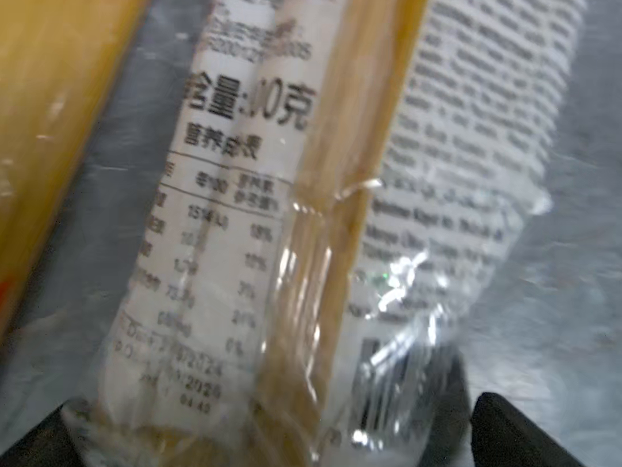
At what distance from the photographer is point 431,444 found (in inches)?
4.27

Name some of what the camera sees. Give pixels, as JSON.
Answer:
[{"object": "clear label-printed packet", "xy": [256, 188]}]

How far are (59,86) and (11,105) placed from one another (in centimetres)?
1.1

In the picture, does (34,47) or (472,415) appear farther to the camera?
(472,415)

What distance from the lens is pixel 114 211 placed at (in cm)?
10.3

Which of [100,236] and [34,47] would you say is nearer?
[34,47]

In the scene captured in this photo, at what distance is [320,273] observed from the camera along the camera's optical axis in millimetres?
71

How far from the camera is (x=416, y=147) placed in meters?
0.070

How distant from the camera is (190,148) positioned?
0.076m

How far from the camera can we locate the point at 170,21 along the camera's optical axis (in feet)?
0.331

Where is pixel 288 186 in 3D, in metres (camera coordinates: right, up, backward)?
(-0.004, 0.008, -0.072)

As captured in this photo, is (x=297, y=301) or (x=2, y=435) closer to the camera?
(x=297, y=301)

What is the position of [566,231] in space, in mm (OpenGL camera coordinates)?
(67, 1, -107)

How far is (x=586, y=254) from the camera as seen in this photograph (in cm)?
10.8

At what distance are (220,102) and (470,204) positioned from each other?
52mm

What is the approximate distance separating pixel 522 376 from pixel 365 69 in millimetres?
87

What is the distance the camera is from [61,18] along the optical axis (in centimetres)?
8.3
